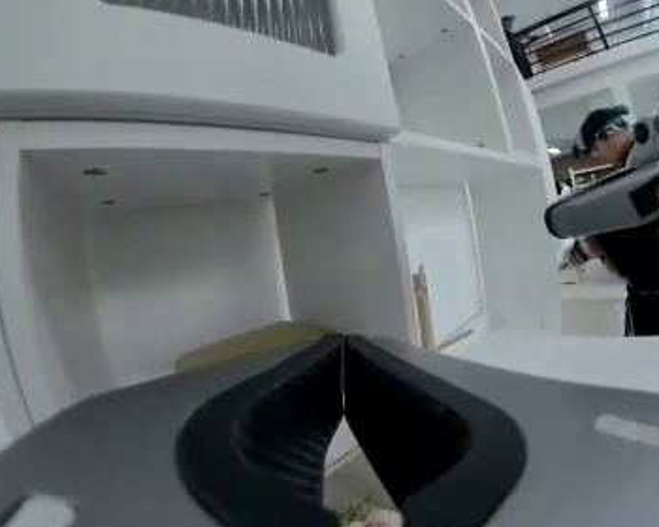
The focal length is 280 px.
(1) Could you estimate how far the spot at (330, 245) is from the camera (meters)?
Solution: Close to 0.319m.
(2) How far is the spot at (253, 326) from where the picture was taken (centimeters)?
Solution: It's 40.2cm away.
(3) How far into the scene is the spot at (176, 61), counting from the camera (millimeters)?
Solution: That's 117mm.
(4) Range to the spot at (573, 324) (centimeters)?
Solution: 96.0cm or so.
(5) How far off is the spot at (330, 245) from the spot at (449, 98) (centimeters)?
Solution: The distance is about 46.8cm.
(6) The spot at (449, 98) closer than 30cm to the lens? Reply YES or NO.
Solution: NO.
